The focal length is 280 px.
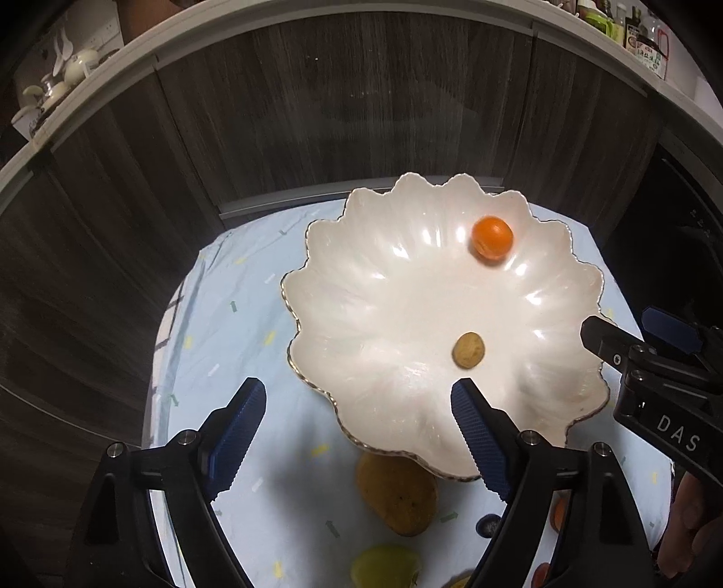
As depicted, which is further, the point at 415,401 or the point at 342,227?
the point at 342,227

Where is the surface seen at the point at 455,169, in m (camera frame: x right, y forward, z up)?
(0.180, 0.445, 0.253)

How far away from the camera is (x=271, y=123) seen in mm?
350

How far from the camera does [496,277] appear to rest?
26.3cm

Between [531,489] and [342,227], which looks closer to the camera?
[531,489]

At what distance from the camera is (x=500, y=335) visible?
0.23 metres

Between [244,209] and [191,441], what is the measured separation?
0.50 meters

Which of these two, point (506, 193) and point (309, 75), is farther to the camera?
point (309, 75)

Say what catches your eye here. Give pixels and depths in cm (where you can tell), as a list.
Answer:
- yellow-green fruit (384, 570)
- brown mango (398, 495): 15.0 cm
- little tan-brown fruit (469, 351): 20.4 cm
- small orange fruit (493, 238): 23.9 cm
- pale blue cloth (235, 317): 26.3 cm
- scalloped white dish (407, 294): 26.2 cm

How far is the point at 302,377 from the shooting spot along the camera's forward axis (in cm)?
16.4

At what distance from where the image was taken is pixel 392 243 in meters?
0.27

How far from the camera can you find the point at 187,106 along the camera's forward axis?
288mm

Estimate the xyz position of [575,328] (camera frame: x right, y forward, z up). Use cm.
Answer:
(19.9, 19.7, -1.9)

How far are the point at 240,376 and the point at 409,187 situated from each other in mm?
247

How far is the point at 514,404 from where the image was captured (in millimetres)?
192

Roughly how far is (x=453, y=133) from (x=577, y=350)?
385mm

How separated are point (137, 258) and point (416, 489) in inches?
29.95

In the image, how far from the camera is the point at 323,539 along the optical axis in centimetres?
15.3
